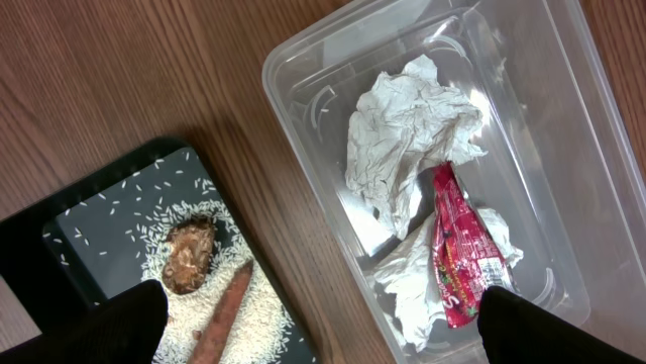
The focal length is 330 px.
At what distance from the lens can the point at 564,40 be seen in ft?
0.695

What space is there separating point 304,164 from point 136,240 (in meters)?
0.187

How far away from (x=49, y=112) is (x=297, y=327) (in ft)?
0.968

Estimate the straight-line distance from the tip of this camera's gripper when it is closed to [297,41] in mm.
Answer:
142

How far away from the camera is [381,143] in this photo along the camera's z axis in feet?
0.929

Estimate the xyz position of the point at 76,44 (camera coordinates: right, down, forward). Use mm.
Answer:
(-214, -119, 280)

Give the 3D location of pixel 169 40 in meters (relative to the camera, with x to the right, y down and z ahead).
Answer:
(-0.135, -0.123, 0.282)

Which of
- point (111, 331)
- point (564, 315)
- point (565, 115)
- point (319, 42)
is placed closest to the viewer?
point (111, 331)

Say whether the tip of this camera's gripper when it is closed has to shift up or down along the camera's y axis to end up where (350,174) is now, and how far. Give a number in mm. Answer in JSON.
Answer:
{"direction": "up", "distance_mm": 41}

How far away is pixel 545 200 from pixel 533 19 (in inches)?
6.42

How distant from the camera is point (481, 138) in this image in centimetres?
30.2

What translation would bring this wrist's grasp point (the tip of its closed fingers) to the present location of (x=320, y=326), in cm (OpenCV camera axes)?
(-0.3, 10.6, 22.4)

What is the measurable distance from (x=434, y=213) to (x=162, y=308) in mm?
237

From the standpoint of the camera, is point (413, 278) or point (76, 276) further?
point (76, 276)

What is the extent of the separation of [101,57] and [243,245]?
0.206 m

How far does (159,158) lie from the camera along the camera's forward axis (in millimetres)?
289

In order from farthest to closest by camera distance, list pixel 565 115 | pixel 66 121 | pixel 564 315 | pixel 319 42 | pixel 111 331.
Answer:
pixel 564 315, pixel 66 121, pixel 565 115, pixel 319 42, pixel 111 331

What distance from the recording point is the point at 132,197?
0.294 meters

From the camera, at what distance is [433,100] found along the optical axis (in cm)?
27.9

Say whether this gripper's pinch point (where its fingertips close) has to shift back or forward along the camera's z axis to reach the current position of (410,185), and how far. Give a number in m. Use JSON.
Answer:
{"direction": "forward", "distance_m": 0.182}

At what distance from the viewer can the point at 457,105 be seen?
0.280 m

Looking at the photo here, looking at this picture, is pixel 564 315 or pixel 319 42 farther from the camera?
pixel 564 315

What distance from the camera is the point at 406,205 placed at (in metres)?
0.283

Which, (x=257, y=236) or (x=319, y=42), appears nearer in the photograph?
(x=319, y=42)

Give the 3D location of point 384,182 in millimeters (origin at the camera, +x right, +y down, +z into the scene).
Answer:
(52, -1, 286)

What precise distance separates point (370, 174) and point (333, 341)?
0.170 meters

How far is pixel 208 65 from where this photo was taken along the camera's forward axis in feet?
0.937
